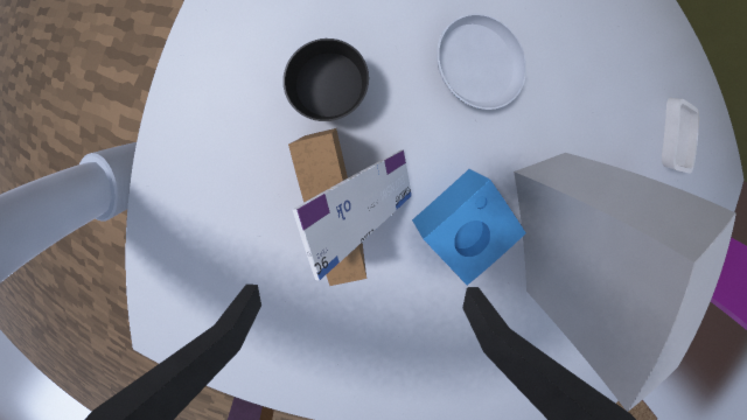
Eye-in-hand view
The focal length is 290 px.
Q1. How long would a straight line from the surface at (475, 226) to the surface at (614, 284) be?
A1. 152 millimeters

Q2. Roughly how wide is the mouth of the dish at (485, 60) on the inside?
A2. 97 millimeters

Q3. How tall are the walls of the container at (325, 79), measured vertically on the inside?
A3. 43 millimeters

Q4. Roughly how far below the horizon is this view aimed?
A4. 70°

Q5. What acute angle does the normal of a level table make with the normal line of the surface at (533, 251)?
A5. 90°

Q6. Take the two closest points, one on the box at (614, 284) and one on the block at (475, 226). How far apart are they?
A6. 23 millimeters

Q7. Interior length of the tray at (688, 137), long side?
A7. 110 millimeters

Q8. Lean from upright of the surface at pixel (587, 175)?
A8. 0°

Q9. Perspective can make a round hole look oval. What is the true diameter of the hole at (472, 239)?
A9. 39 millimeters

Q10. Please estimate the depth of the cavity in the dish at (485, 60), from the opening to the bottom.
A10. 15 millimeters

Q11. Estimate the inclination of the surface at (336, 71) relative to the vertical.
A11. 90°

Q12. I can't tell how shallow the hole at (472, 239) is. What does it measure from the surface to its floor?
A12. 19 millimeters

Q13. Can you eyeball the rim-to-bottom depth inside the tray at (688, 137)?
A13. 20 millimeters

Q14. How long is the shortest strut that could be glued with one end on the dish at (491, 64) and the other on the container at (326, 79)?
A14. 70 millimeters

